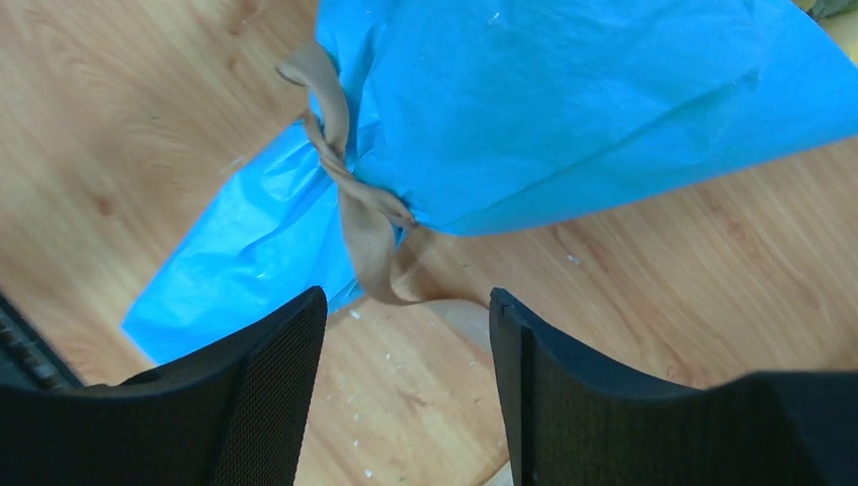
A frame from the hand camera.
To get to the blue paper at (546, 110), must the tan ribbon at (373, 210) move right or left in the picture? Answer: Right.
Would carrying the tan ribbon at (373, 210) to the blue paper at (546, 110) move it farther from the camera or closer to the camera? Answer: Closer.
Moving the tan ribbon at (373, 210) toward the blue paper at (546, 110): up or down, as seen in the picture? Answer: Up.
